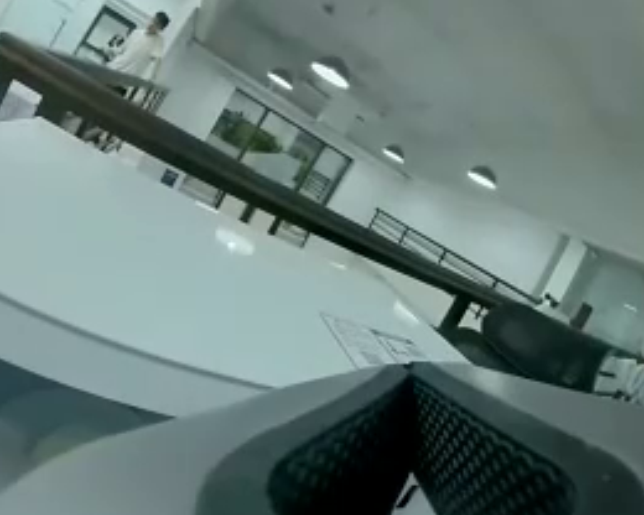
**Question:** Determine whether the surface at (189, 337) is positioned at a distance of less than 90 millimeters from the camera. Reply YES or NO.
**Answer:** NO.

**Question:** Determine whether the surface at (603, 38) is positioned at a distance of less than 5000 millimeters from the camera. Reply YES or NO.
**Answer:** YES.

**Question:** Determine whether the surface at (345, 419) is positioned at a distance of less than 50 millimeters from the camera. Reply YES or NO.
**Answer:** NO.

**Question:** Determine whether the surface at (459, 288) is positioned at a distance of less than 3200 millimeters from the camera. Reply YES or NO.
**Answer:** YES.

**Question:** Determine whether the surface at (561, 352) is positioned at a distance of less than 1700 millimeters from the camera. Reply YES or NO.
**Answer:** YES.

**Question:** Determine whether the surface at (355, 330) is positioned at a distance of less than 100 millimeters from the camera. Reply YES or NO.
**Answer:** NO.

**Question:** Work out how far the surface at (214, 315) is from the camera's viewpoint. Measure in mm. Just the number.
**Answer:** 199

